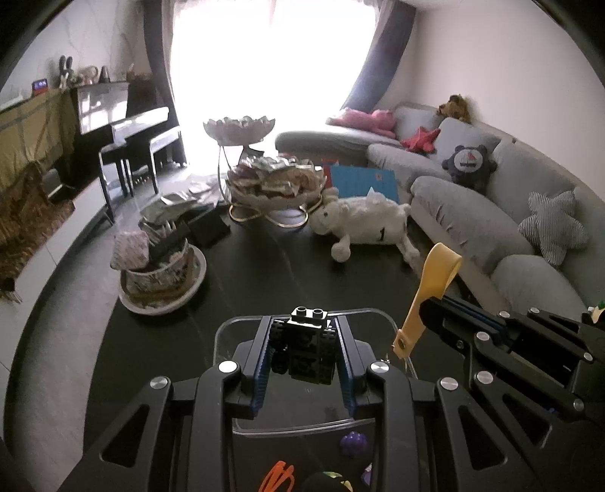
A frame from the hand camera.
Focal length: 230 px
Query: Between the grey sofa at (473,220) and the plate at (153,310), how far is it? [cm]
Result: About 113.9 cm.
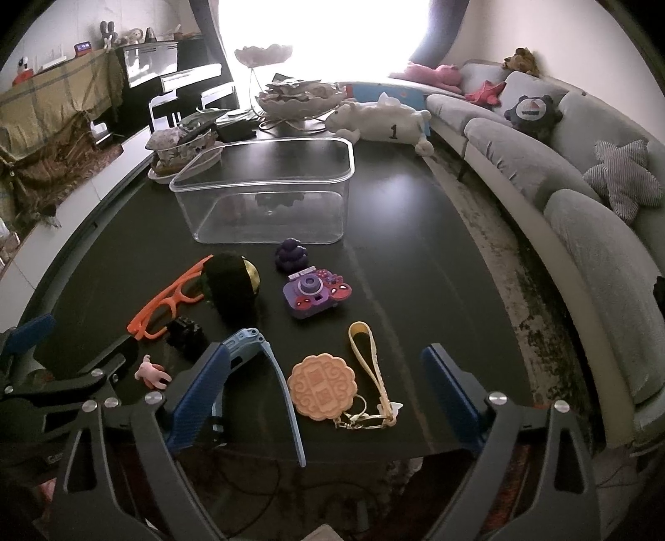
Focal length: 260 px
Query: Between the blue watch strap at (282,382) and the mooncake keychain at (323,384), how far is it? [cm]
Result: About 3.3 cm.
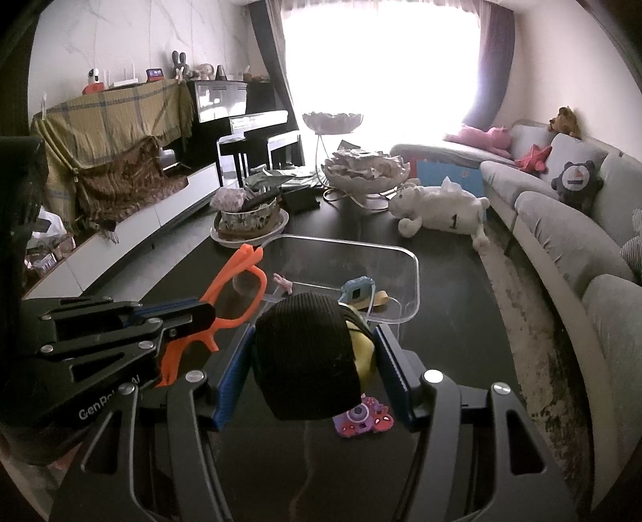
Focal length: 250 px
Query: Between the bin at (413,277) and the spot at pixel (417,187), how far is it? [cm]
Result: About 36.9 cm.
